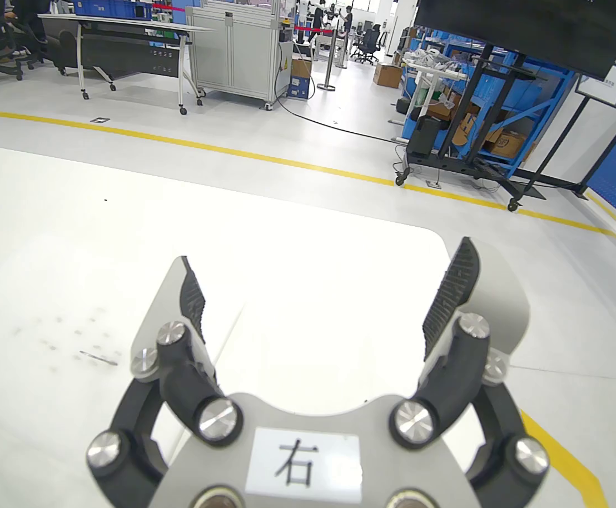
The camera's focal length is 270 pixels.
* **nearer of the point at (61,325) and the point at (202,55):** the point at (61,325)
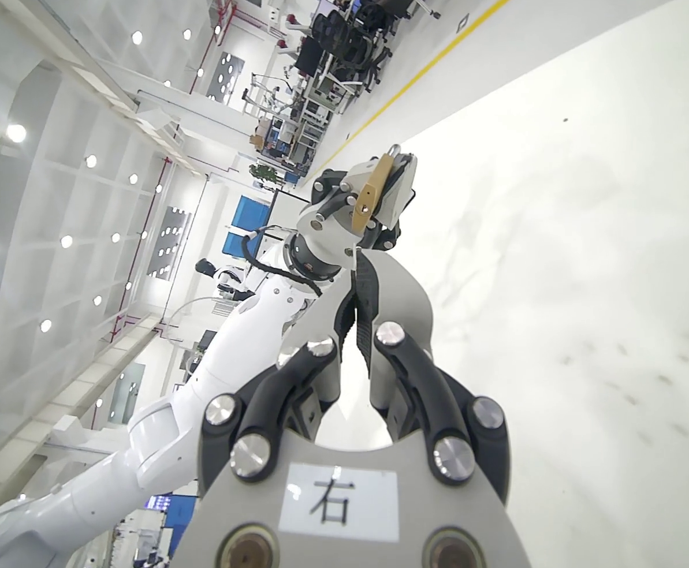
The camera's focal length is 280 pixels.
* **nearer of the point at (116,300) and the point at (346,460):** the point at (346,460)
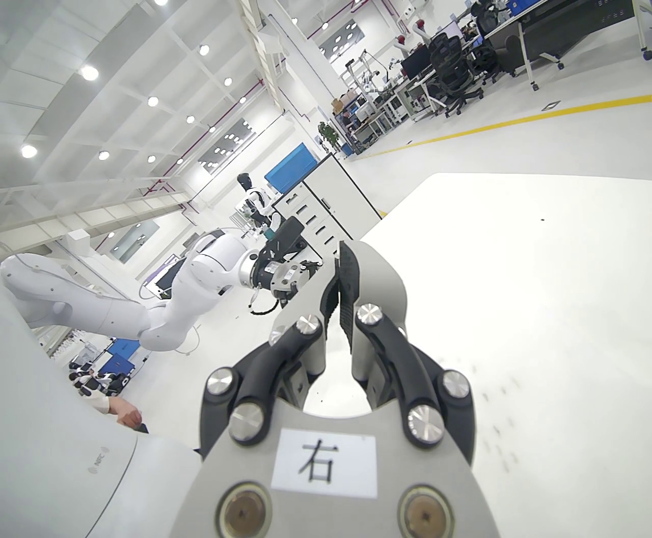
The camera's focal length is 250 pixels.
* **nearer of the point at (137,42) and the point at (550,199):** the point at (550,199)
